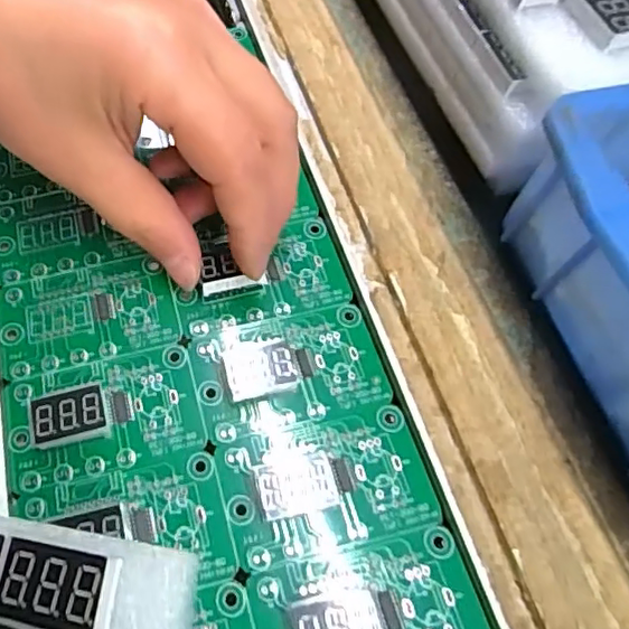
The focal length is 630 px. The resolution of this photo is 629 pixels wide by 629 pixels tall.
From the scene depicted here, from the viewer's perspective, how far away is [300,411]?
211 mm

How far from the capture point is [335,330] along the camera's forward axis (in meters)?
0.225

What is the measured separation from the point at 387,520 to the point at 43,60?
0.552ft

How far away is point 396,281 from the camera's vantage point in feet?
0.742

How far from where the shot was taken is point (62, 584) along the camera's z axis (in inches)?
4.73

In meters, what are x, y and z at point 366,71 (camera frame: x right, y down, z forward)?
(0.021, -0.104, 0.263)

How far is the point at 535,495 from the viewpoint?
0.203 metres

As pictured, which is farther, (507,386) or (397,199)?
(397,199)

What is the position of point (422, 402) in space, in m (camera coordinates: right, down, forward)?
(0.032, 0.026, 0.215)

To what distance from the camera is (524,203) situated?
0.223 m

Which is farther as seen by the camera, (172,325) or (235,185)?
(172,325)

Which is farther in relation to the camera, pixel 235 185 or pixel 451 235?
pixel 451 235

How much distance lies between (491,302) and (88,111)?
5.68 inches

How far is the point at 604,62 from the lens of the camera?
0.661ft

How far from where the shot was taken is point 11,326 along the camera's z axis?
0.680ft

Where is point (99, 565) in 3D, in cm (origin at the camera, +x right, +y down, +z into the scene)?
(-4.1, 4.7, 12.0)

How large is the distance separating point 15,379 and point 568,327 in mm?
179

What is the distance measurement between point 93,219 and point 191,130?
0.078 metres

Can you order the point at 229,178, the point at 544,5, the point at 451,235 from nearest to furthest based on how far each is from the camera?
the point at 229,178 < the point at 544,5 < the point at 451,235

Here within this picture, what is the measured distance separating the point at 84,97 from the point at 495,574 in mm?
177

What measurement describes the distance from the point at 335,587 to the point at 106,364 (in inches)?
3.78

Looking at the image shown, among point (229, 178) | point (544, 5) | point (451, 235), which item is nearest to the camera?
point (229, 178)

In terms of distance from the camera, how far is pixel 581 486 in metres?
0.205
